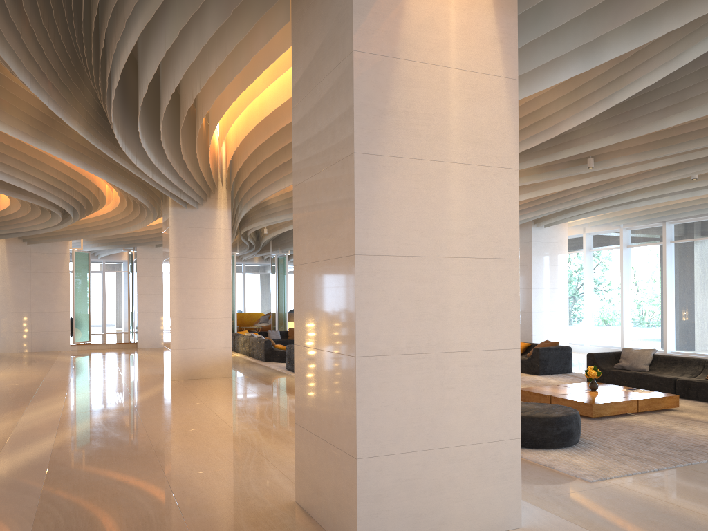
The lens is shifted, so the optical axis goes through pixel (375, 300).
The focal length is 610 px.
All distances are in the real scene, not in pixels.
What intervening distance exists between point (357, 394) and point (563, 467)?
9.51 ft

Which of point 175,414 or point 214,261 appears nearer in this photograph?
point 175,414

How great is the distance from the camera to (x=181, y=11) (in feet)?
14.6

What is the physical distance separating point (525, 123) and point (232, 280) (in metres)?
17.4

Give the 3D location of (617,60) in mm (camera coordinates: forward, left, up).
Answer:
(5625, -2225, 2205)

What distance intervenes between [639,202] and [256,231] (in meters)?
12.3

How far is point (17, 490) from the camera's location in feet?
17.1

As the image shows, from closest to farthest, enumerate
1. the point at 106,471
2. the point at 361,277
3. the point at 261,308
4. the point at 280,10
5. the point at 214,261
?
the point at 361,277 → the point at 280,10 → the point at 106,471 → the point at 214,261 → the point at 261,308

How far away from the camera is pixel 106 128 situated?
25.3 ft

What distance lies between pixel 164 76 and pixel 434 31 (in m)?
3.78

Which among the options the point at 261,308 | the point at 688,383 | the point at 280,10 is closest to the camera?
the point at 280,10

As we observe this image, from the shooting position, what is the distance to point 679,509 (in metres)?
4.61

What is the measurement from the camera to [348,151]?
3834mm

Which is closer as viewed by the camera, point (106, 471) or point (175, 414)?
point (106, 471)

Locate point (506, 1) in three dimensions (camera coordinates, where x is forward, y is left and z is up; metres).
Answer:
(4.23, -0.91, 2.07)

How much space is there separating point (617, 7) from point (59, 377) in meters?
12.7

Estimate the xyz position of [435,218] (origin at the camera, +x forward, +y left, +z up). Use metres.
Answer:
(3.99, -0.39, 0.53)

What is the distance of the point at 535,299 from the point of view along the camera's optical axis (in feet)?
53.7

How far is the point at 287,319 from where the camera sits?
23.7 meters

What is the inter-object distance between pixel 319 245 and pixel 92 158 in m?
6.04

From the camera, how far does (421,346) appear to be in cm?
394

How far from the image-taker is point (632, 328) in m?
16.6

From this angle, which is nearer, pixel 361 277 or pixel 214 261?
pixel 361 277
